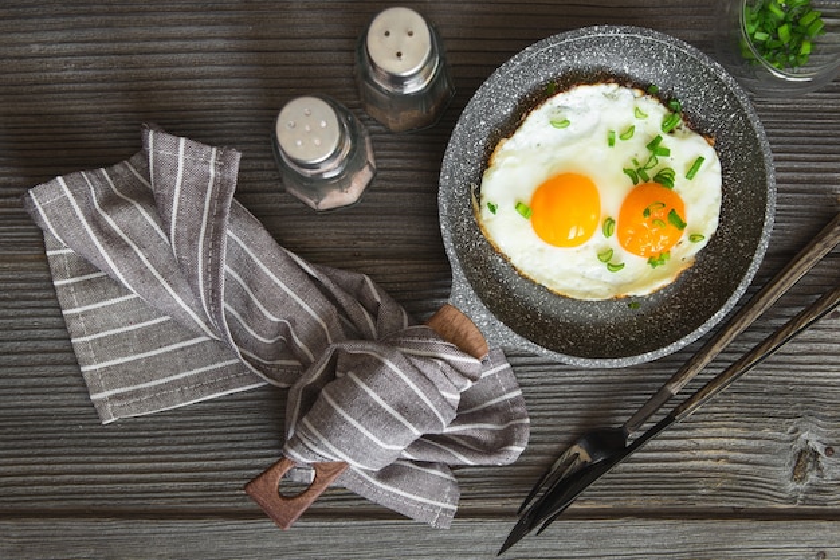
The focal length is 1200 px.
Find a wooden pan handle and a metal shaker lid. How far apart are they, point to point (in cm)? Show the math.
Wooden pan handle: at (332, 470), depth ≈ 61.8 cm
Metal shaker lid: at (399, 42), depth ≈ 58.9 cm
Offset in the image plane ≈ 21.8 cm
Depth offset = 61.8 - 58.9 = 2.9 cm
Straight-line distance = sqrt(offset in the image plane^2 + depth offset^2) = sqrt(21.8^2 + 2.9^2) = 22.0 cm
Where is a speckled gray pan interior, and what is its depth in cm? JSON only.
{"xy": [608, 318], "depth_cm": 65.7}
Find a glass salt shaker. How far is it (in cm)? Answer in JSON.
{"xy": [403, 70], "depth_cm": 59.0}
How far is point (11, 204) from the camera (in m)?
0.67
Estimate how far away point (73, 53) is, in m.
0.67
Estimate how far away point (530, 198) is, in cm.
63.9
